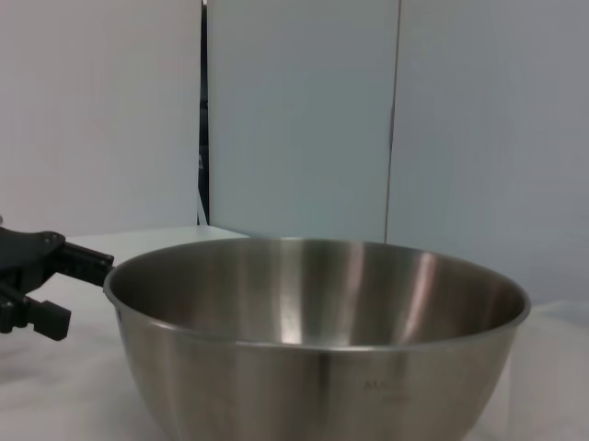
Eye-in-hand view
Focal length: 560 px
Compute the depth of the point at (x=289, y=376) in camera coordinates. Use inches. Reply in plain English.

The point at (x=289, y=376) appears at a camera distance of 8.1 in.

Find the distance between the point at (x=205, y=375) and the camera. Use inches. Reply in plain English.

Relative to the camera, the point at (x=205, y=375) sits at a depth of 8.5 in.

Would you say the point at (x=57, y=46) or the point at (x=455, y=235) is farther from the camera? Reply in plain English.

Of the pair the point at (x=57, y=46) and the point at (x=455, y=235), the one farther out is the point at (x=57, y=46).

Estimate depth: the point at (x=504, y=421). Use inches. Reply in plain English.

The range from the camera to the point at (x=504, y=421) is 13.5 in.

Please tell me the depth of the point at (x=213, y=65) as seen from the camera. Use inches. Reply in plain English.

The picture puts the point at (x=213, y=65) at a depth of 35.6 in.

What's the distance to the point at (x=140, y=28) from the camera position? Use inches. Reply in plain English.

The depth of the point at (x=140, y=28) is 33.3 in.

